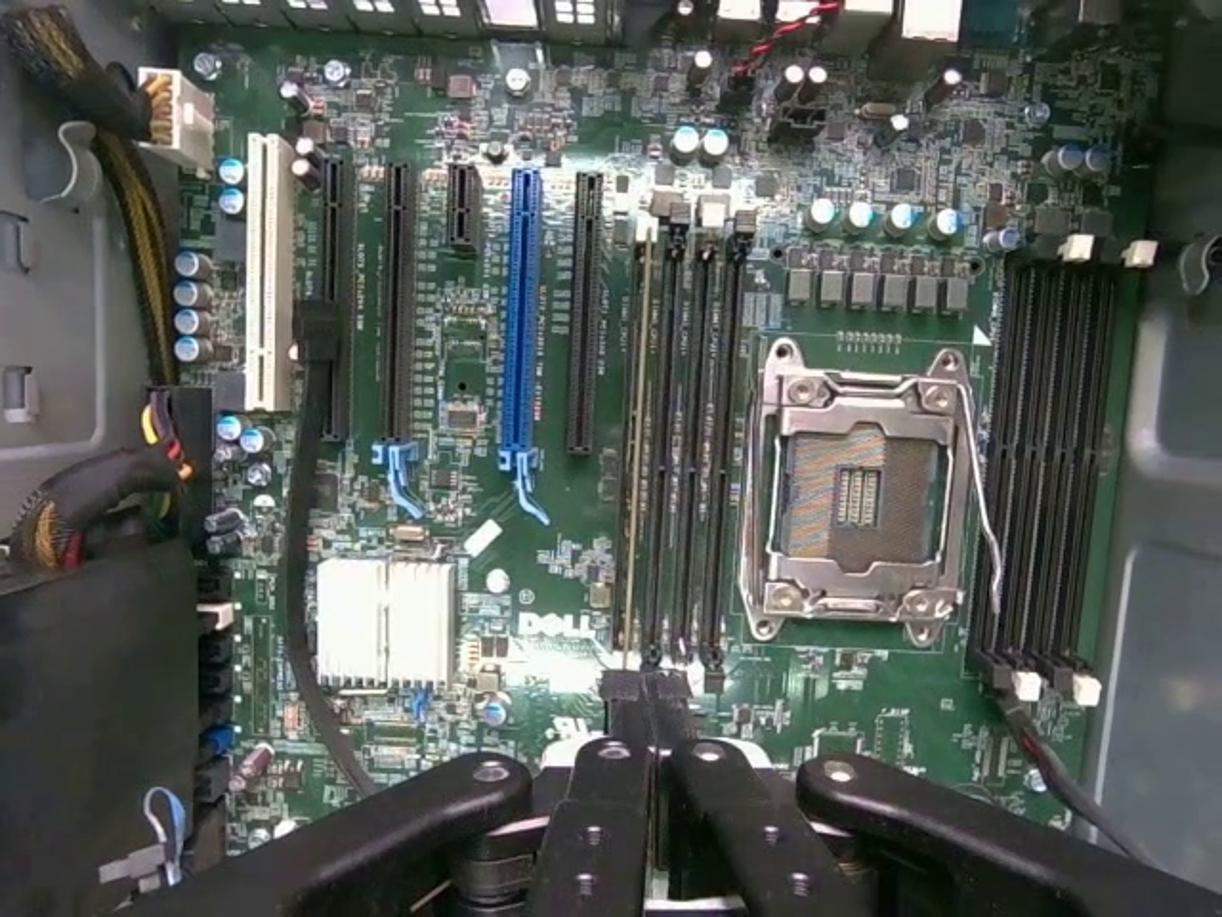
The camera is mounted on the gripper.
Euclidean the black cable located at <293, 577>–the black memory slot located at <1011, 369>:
25.1 centimetres
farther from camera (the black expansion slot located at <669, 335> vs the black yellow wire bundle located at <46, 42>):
the black expansion slot
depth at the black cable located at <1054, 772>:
22.9 centimetres
